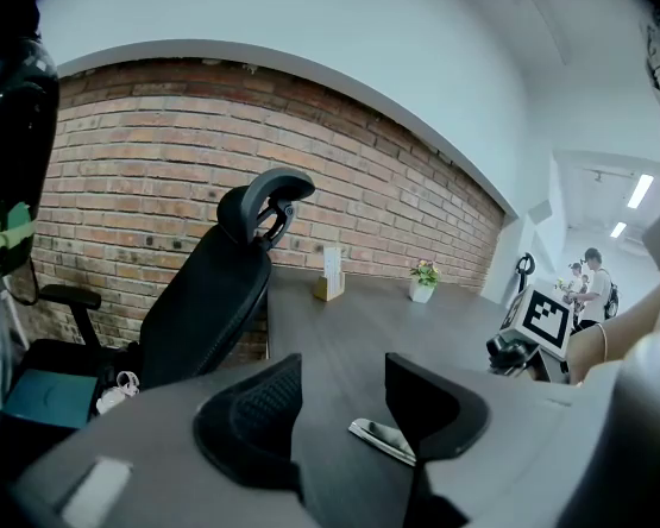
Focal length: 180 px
The distance from the camera to the spot at pixel <510, 280> is 1.032m.
The distance from the camera to the spot at pixel <306, 233> is 0.644m.
The distance from the camera to the spot at pixel <446, 127> is 0.546m.
